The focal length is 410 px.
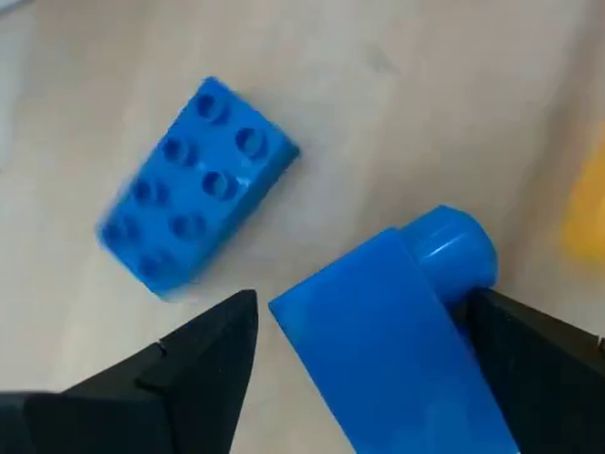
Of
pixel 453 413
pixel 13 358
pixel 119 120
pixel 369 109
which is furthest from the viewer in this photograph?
pixel 13 358

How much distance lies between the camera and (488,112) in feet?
0.370

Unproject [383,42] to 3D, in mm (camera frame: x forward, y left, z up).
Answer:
(118, -24, 54)

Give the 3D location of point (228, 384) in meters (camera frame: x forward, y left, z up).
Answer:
(0.083, 0.015, -0.032)

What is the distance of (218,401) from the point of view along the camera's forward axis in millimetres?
78

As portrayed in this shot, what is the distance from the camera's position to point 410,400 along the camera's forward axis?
0.100 m

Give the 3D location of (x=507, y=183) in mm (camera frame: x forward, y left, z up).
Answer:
(113, -58, 12)

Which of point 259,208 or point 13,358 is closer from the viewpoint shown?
point 259,208

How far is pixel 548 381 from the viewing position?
71 millimetres

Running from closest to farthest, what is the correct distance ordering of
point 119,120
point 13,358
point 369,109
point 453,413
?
point 453,413 → point 369,109 → point 119,120 → point 13,358

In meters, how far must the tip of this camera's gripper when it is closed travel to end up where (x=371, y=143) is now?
0.047

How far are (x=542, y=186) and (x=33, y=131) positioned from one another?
0.170 meters

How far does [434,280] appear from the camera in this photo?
0.102m

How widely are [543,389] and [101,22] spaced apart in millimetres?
164

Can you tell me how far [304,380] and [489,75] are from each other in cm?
10.9

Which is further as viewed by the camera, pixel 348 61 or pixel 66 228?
pixel 66 228

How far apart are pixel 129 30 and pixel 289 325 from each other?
0.360ft

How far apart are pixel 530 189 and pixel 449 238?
0.032 m

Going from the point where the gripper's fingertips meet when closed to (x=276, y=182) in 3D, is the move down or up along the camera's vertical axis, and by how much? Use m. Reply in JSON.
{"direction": "up", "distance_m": 0.034}

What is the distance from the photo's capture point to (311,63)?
0.406 ft

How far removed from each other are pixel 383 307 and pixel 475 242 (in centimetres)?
2.8

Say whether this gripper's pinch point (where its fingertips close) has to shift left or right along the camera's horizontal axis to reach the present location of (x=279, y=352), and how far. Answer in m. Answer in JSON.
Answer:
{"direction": "left", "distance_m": 0.023}

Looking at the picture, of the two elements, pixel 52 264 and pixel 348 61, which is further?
pixel 52 264

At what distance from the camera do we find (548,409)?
0.072 metres

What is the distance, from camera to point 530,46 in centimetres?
10.8

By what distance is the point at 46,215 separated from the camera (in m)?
0.153

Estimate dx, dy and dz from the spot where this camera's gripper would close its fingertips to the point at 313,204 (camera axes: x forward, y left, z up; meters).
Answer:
(0.019, 0.012, 0.027)
